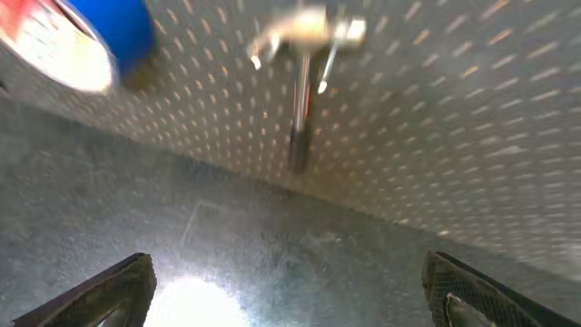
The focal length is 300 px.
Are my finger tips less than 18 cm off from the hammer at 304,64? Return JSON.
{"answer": true}

